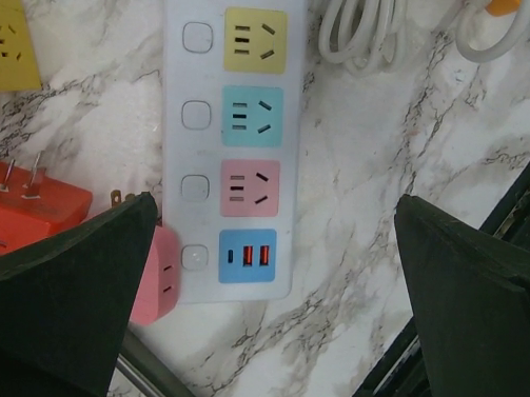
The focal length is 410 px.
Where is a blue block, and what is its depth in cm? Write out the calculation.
Location: (234, 271)
Endpoints: (219, 256), (275, 256)
Apparent span = 275 - 219 = 56 px
True span ≈ 3.3 cm
Distance from the camera = focal length * true span / apparent span = 410 * 3.3 / 56 = 24.2 cm
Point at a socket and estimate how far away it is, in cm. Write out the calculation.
Location: (255, 31)
Endpoints: (254, 71), (257, 9)
Apparent span = sqrt((257 - 254)^2 + (71 - 9)^2) = 62 px
True span ≈ 3.3 cm
Distance from the camera = focal length * true span / apparent span = 410 * 3.3 / 62 = 21.8 cm
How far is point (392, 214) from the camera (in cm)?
29.4
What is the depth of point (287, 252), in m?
0.25
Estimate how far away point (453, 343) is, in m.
0.10
